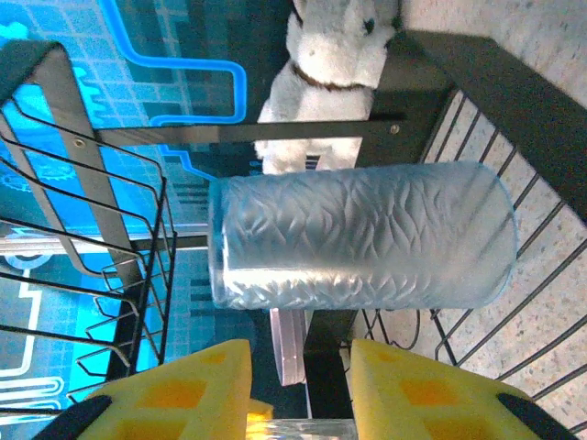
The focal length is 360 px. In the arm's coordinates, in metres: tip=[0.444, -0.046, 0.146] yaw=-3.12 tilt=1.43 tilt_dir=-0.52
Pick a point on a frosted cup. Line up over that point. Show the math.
Frosted cup: at (362, 234)
Spot straight below the gripper: right of the image
Error right in the image ≈ -0.063 m
Error up in the image ≈ 0.035 m
Image right, in the arm's axes = (cos(yaw), sin(yaw)) = (cos(-3.12), sin(-3.12)) = (-1.000, -0.022)
Image up, in the arm's axes = (-sin(yaw), cos(yaw)) = (0.022, -1.000)
Move = error right × image right + error up × image up = -0.063 × (-1.000, -0.022) + 0.035 × (0.022, -1.000) = (0.064, -0.034) m
New position = tip + move = (0.444, -0.046) + (0.064, -0.034) = (0.508, -0.080) m
Distance to move = √(0.064² + (-0.034)²) = 0.072 m
Already lined up (within 0.02 m)? 0.072 ≥ 0.02, so no
